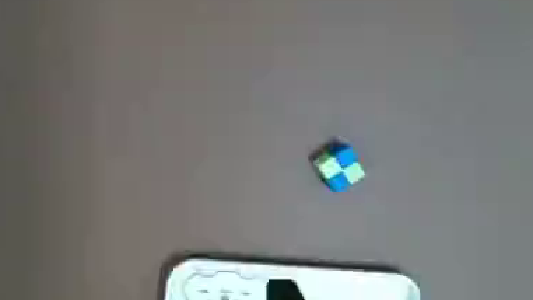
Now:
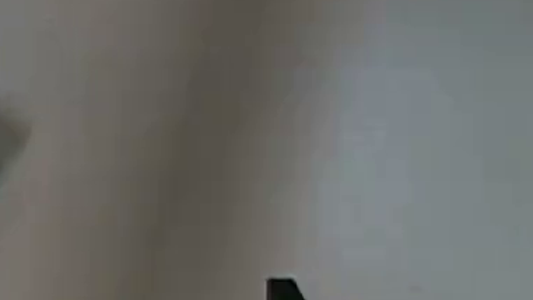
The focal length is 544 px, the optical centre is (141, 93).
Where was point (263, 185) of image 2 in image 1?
[47, 148]
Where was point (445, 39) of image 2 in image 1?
[149, 21]
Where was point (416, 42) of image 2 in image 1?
[129, 26]
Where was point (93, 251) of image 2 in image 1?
out of view
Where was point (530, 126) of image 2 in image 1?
[231, 73]
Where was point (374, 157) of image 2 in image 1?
[123, 114]
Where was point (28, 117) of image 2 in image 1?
out of view
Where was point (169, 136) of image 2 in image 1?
out of view
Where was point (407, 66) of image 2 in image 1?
[128, 44]
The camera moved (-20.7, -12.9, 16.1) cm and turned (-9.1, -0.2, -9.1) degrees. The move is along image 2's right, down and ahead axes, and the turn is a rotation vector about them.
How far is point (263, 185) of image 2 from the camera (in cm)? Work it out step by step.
Same point in image 1: (47, 148)
Lens distortion: small
Corrected for the turn = (47, 148) rotated by (9.1, 0.2, 9.1) degrees = (48, 46)
Parallax in x = 48 - 263 = -215 px
Pixels from centre = 48 - 141 = -93 px
Depth = (focal length * move right - pixels from centre * move ahead) / parallax = (544 * (-20.7) - (-93) * 16.1) / (-215) = (-11260.8 - (-1497.3)) / (-215) = -9763.5 / (-215) = 45.4 cm
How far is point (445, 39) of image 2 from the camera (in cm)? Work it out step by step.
Same point in image 1: (149, 21)
Lens distortion: small
Corrected for the turn = (149, 21) rotated by (9.1, 0.2, 9.1) degrees = (170, -67)
Parallax in x = 170 - 445 = -275 px
Pixels from centre = 170 - 141 = 29 px
Depth = (focal length * move right - pixels from centre * move ahead) / parallax = (544 * (-20.7) - 29 * 16.1) / (-275) = (-11260.8 - 466.9) / (-275) = -11727.7 / (-275) = 42.6 cm
